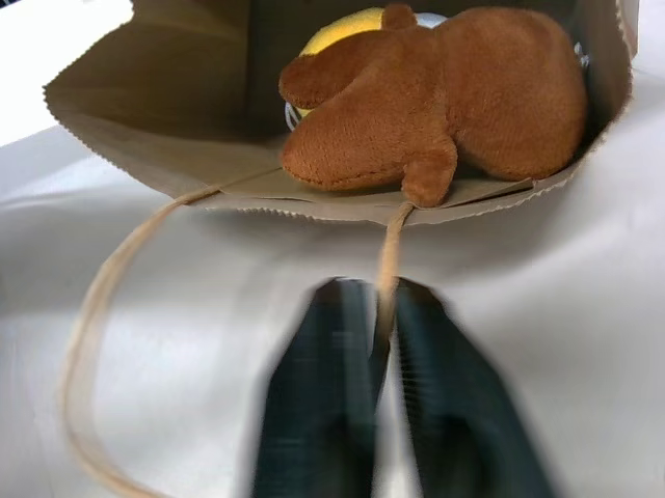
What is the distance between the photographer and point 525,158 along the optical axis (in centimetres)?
14.4

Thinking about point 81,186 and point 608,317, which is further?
point 81,186

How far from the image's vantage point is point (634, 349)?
0.14 metres

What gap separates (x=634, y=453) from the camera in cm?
12.5

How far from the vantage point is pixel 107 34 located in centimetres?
16.4

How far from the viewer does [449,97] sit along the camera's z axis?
0.467 feet

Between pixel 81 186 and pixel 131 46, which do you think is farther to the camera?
pixel 81 186

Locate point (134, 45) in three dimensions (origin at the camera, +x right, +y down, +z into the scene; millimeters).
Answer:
(-84, -88, 176)

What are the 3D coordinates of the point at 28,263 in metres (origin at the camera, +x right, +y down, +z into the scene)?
(-0.170, 0.008, 0.230)

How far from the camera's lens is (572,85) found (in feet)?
0.47

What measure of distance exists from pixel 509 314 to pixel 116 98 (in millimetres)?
183

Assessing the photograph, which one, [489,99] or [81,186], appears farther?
[81,186]

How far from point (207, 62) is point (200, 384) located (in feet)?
0.52

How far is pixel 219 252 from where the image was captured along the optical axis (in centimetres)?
20.8

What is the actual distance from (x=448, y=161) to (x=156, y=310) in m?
0.15

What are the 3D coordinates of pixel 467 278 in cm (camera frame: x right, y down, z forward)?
(5.8, 1.3, 17.0)

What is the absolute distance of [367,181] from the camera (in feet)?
0.51

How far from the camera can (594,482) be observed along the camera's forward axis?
0.12 metres

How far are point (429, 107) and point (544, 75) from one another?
0.04 m

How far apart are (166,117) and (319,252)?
0.310 feet

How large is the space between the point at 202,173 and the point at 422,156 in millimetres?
88
